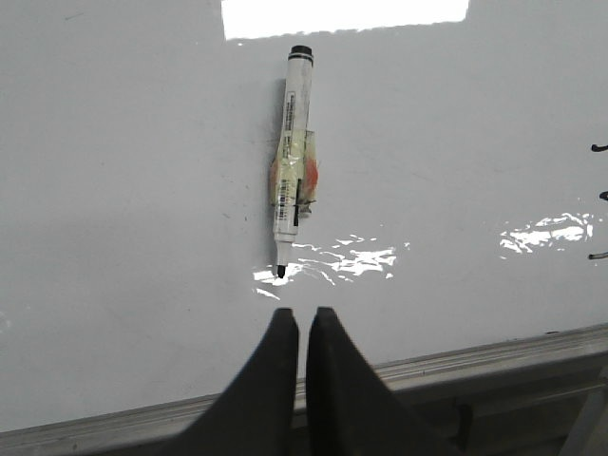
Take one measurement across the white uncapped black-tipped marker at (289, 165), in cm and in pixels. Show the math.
Real span ≈ 13.5 cm
Opposite edges: (280, 277), (299, 45)
Apparent span = √((299 − 280)² + (277 − 45)²) = 233 px
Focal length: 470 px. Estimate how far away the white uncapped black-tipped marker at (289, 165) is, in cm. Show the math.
Depth = focal length × real span ÷ apparent span = 470 × 13.5 ÷ 233 = 27.2 cm
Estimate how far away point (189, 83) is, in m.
0.285
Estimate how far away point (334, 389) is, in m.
0.078
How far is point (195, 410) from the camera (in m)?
0.268
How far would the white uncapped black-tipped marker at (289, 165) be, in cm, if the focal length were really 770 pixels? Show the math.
Depth = focal length × real span ÷ apparent span = 770 × 13.5 ÷ 233 = 44.6 cm
